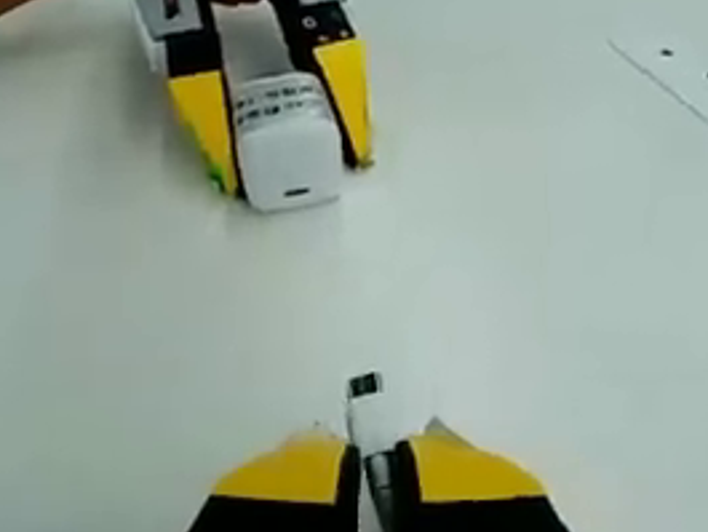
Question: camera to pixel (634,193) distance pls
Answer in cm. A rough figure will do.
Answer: The depth is 20 centimetres.

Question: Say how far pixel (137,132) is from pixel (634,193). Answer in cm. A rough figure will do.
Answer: Roughly 23 centimetres in a straight line.

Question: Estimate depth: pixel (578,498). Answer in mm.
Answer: Pixel (578,498) sits about 124 millimetres away.

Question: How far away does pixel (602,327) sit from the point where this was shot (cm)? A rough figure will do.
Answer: 16 centimetres.

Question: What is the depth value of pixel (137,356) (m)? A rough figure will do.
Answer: Depth: 0.16 metres.

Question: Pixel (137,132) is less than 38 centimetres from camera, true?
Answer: yes

